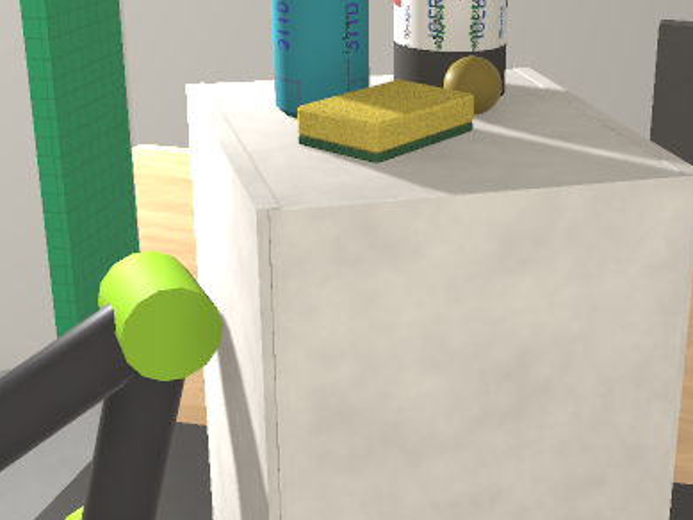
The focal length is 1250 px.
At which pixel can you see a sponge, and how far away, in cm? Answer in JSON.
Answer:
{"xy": [385, 120], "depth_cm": 80.4}

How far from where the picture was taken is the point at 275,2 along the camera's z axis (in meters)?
0.884

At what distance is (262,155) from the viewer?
2.695 ft

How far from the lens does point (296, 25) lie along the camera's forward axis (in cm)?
87.4

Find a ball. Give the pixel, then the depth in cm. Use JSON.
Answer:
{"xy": [474, 82], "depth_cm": 89.0}

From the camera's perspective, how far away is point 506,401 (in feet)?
2.642

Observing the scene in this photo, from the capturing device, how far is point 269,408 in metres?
0.769

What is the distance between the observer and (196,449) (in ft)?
4.730

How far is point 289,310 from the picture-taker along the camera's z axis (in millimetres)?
745

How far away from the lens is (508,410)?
808 millimetres

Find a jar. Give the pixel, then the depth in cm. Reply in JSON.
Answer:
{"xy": [319, 13], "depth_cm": 86.7}
